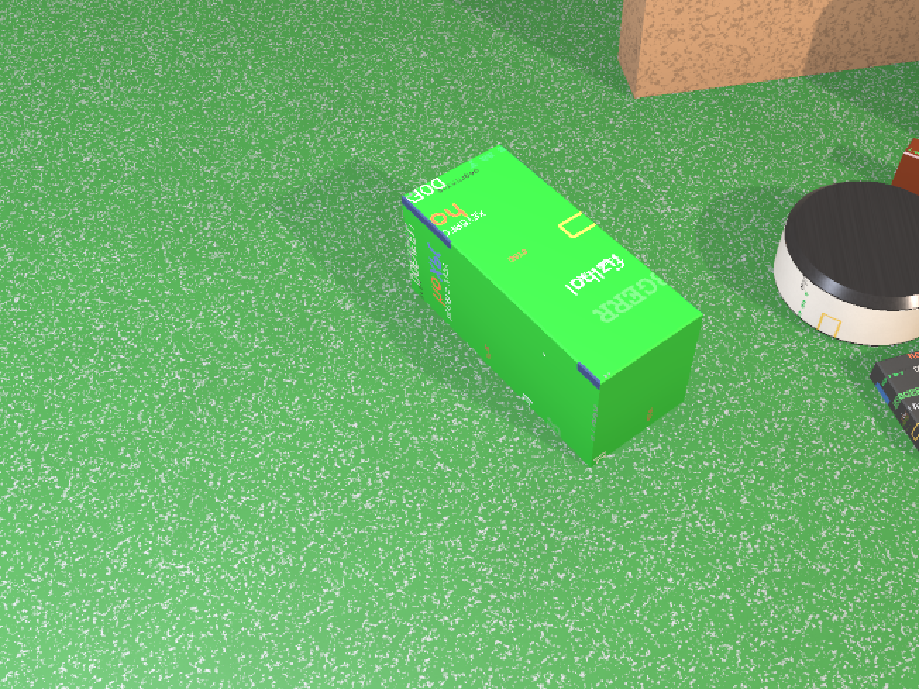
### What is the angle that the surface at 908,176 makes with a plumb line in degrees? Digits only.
0

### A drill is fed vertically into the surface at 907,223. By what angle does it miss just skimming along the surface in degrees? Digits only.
90

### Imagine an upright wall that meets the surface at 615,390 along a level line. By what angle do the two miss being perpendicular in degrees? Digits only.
90

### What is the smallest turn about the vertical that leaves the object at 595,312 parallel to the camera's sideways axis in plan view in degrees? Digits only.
53

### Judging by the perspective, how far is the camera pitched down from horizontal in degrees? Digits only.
52

